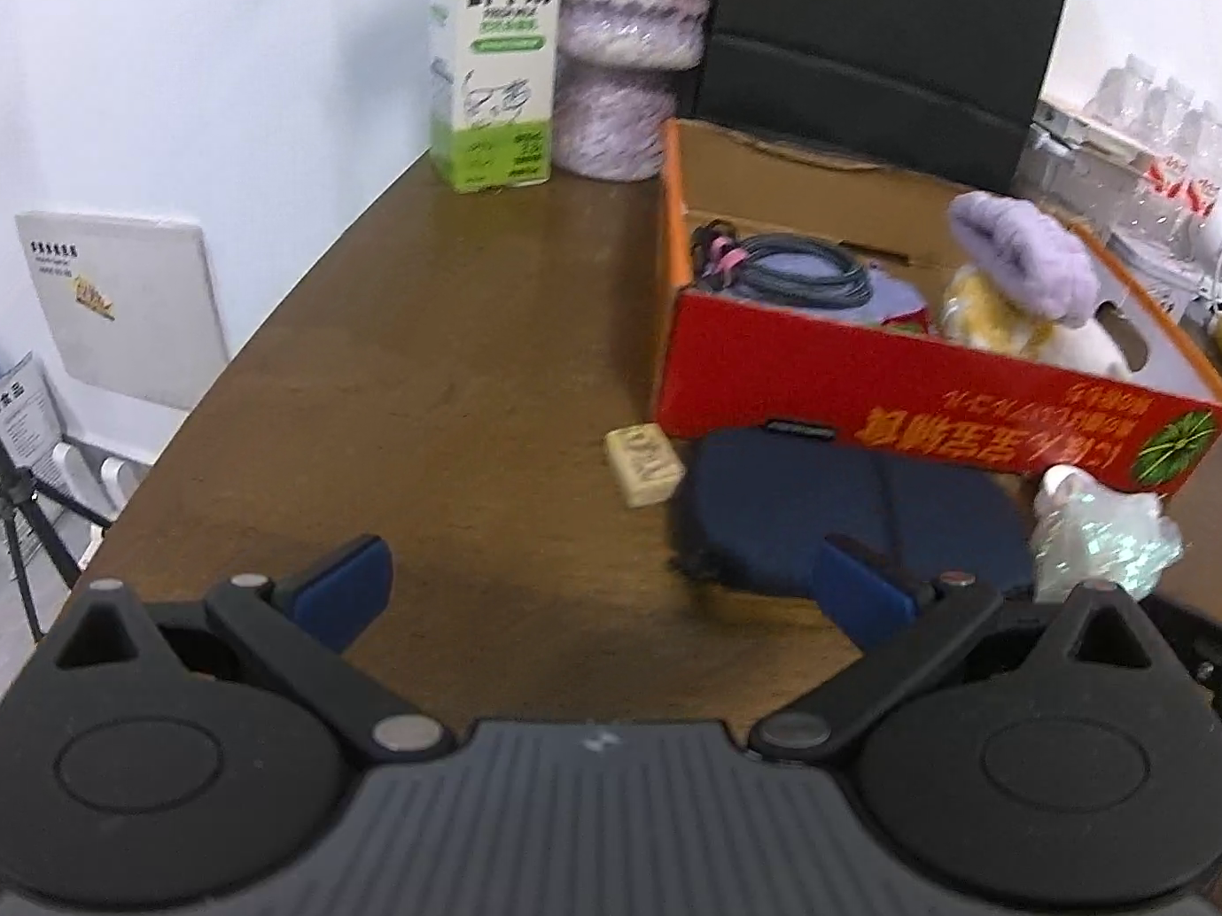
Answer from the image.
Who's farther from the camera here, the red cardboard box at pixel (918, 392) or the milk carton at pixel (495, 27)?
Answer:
milk carton
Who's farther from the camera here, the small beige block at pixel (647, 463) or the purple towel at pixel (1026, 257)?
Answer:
purple towel
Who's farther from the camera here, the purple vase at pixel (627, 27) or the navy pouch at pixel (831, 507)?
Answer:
purple vase
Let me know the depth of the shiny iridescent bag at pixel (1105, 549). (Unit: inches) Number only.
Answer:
8
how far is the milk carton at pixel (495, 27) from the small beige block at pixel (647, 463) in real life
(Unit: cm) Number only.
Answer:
30
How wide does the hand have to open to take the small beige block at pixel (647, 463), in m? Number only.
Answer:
0.03
